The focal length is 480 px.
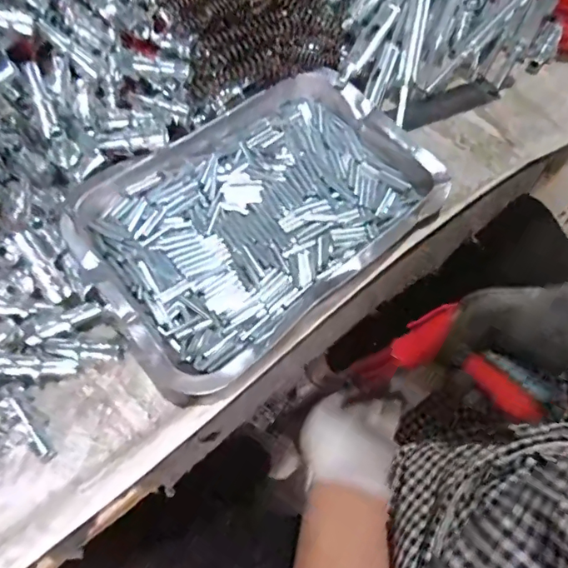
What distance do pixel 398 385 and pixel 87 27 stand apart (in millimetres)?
419

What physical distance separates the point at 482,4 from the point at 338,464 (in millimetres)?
452

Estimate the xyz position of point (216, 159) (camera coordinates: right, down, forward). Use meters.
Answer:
(-0.055, -0.100, 0.386)

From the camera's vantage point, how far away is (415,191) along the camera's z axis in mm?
382

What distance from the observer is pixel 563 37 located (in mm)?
457

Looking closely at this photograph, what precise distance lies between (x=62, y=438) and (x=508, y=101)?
1.493ft

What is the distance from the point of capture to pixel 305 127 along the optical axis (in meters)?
0.41

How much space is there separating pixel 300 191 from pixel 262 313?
0.11 meters

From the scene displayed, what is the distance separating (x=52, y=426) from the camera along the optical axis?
310mm

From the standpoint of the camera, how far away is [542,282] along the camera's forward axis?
1.687 feet

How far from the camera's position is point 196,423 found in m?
0.31

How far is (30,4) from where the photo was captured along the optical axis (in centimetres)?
34.4

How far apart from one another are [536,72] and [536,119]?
5.6 centimetres

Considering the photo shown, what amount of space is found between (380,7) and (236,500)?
50.1 cm

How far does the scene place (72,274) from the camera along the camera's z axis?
1.102 feet

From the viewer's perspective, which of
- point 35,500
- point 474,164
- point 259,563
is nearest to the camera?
point 35,500

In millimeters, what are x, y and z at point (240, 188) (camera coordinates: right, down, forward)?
(-35, -76, 380)

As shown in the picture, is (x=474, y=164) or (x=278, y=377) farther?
(x=474, y=164)

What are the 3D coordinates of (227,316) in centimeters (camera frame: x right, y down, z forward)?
(-4.0, 2.3, 33.8)

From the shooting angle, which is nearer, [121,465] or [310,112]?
[121,465]

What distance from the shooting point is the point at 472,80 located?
44.6cm

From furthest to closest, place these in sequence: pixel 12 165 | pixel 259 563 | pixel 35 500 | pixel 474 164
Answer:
pixel 259 563 > pixel 474 164 > pixel 12 165 > pixel 35 500

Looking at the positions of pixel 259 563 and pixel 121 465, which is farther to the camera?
pixel 259 563
